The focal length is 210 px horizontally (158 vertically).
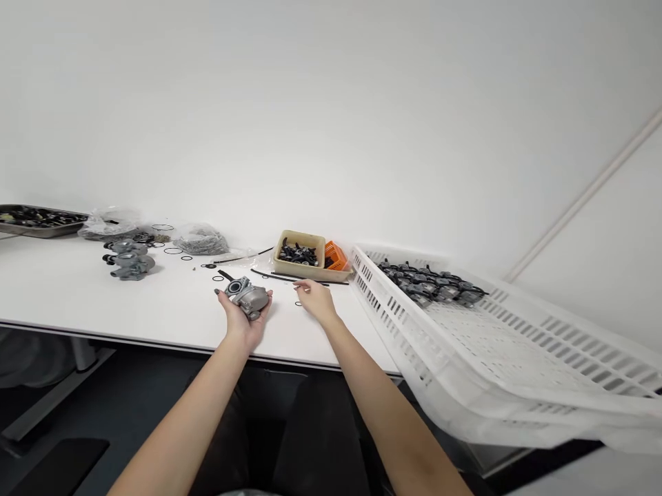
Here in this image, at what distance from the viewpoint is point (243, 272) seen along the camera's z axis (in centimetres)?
62.3

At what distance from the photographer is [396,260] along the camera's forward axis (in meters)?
0.87

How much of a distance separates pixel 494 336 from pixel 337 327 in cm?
49.2

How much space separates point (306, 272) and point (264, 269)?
131 millimetres

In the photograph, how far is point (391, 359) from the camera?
16.80 inches

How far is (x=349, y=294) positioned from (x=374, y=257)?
23.9 centimetres

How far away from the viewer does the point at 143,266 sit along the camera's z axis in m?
0.44

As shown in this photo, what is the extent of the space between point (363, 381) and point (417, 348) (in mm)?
133

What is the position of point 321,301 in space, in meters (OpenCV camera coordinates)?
(-0.019, 0.131, 0.402)

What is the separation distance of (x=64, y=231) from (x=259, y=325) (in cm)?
70.8

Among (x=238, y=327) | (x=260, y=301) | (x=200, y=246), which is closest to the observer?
(x=238, y=327)

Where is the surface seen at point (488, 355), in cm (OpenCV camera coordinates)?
(33.7, 31.2, 53.4)

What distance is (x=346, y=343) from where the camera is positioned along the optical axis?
34.6 cm

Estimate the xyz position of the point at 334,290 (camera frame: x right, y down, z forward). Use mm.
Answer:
(7, 191, 741)

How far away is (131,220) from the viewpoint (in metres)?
0.58

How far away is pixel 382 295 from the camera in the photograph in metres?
0.54

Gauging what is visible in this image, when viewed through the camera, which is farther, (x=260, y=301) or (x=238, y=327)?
(x=260, y=301)

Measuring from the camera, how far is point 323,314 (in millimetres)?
379

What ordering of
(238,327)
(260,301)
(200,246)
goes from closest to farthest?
1. (238,327)
2. (260,301)
3. (200,246)

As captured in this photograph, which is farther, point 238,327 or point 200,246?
point 200,246

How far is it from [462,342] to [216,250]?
2.424ft

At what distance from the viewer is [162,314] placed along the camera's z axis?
0.40m
